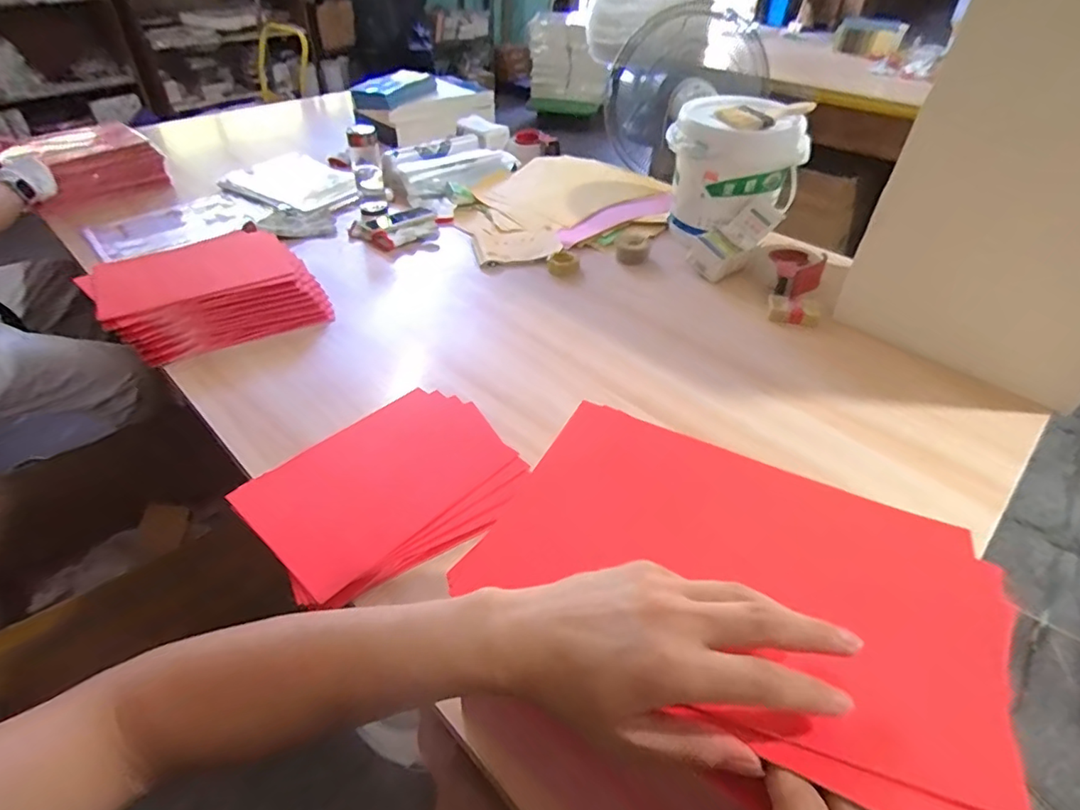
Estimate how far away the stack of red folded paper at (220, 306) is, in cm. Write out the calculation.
Edge pixels: (99, 322), (306, 266)
Actual span ~ 37.1 cm
Apparent span = sqrt((306 - 99)**2 + (322 - 266)**2) = 214 px
Focal length ~ 570 px
Distance = focal length * actual span / apparent span = 570 * 37.1 / 214 = 98.8 cm
